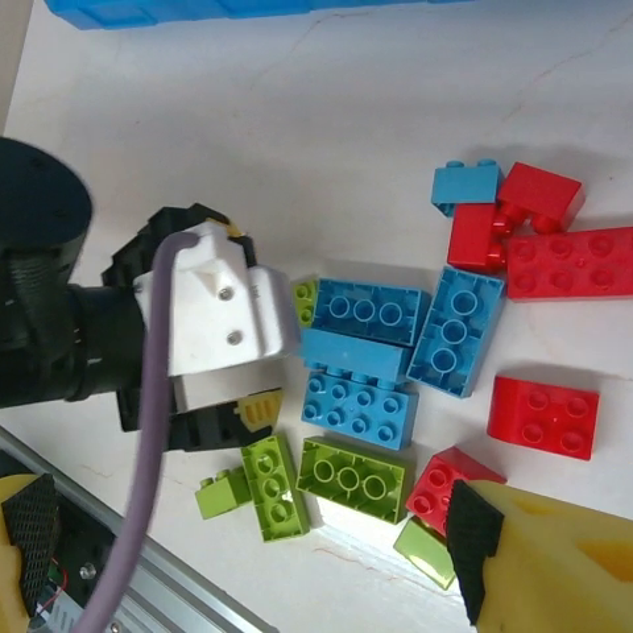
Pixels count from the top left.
### What side-to-side motion aligns the claw with the light blue lego at (468, 300)?
Right: 4.5 inches

### With respect to the gripper, is the small red block at (551, 418) located on the left or on the right?
Right

### Report the depth value at the red lego at (607, 263).
Around 9.3 inches

### To center the gripper on the red lego at (607, 263), go left or right?
Right

### distance from camera to the light blue lego at (468, 300)?
Around 10.7 inches

### How far in front of the end effector tip, along its axis, is the small red block at (551, 418)?
Around 5.1 inches

